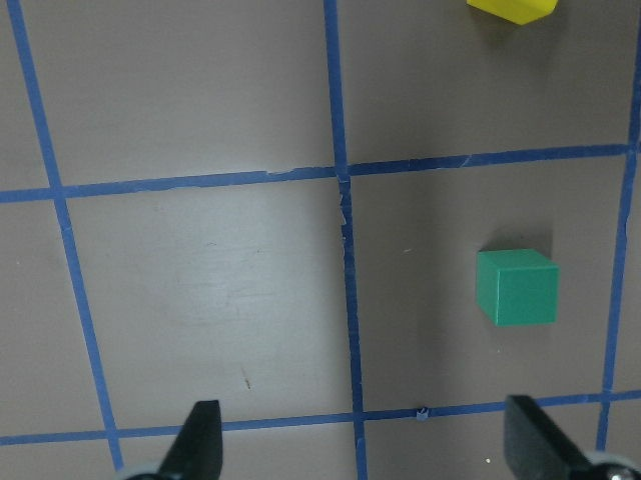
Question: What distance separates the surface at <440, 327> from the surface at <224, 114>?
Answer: 26.5 centimeters

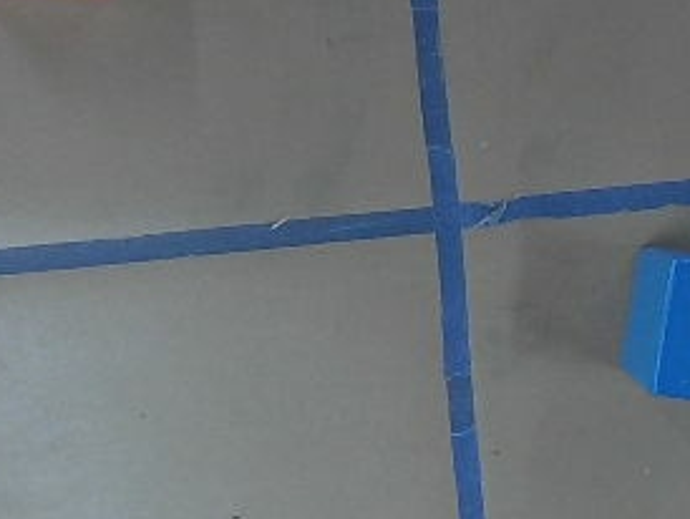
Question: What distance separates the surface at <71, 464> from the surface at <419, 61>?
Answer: 20.4 centimeters

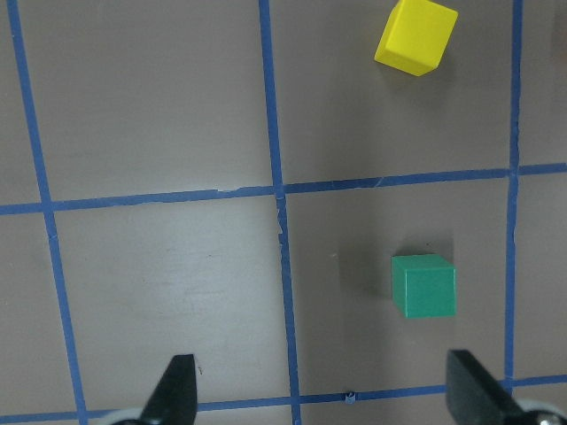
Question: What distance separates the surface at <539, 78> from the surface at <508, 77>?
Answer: 3.0 centimeters

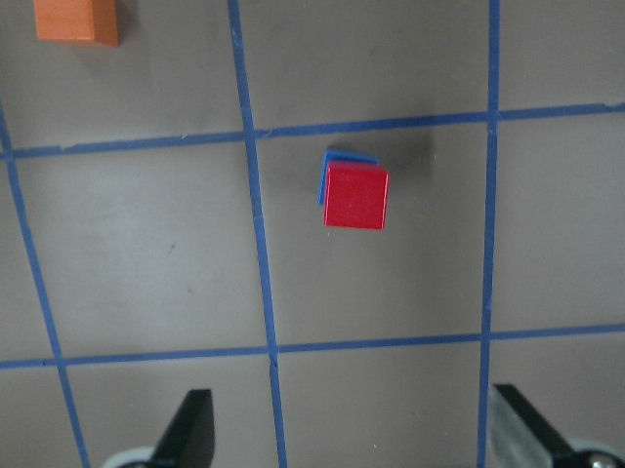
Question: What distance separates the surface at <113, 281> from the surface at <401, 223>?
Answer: 31.5 centimeters

